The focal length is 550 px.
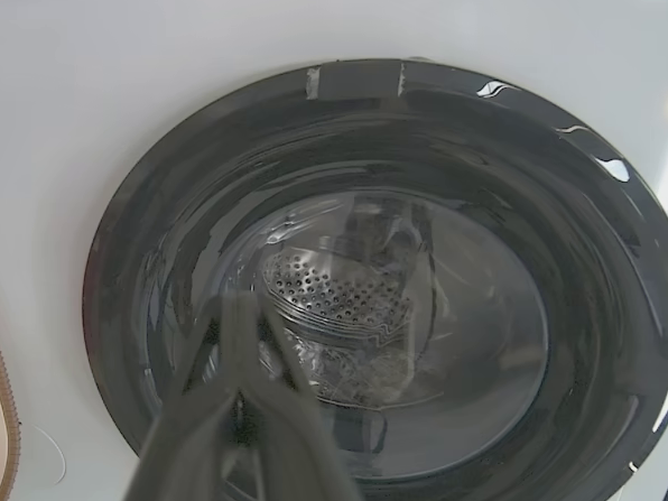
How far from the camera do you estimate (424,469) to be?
1.874 ft

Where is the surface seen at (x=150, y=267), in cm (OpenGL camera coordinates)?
(-16.3, -1.5, -48.0)

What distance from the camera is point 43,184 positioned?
1.543 feet

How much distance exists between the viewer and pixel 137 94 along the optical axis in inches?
17.25

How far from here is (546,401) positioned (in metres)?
0.508

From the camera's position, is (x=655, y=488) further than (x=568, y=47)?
Yes

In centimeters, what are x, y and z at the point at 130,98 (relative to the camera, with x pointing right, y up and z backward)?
(-16.5, 12.5, -43.9)

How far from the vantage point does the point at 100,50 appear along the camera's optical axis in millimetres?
424

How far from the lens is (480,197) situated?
45.8 cm

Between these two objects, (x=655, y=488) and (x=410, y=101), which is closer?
(x=410, y=101)

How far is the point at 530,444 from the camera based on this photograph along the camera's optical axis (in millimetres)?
522

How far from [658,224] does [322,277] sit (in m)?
0.269

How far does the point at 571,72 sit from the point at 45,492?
2.306 feet

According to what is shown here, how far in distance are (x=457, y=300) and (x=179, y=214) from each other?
0.847 ft

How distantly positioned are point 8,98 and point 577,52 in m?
0.443

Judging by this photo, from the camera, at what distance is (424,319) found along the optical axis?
0.538m

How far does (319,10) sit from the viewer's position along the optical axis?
414 mm

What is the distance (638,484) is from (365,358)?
0.953ft

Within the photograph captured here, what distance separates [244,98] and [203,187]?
0.083m

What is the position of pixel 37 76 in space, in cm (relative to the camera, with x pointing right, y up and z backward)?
(-24.3, 14.4, -43.2)
